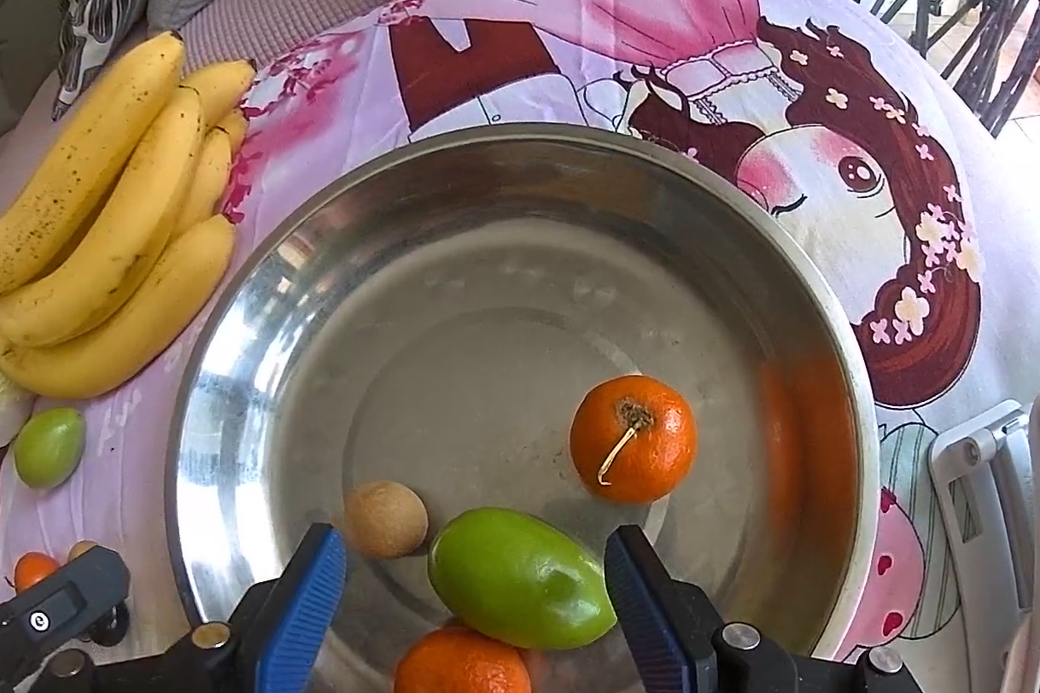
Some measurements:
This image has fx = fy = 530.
Give your best guess for how wide the small brown fruit at (x=386, y=519) is. Give it in centimeters. Format: JSON
=> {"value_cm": 2.8}
Who's farther from the camera here, the steel bowl at (x=188, y=408) or the green fruit at (x=521, y=583)? Format: JSON
=> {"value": "steel bowl"}
how far between the steel bowl at (x=188, y=408) and the small brown fruit at (x=386, y=519)
Give it in centimeters. Format: JSON
=> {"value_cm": 8.8}
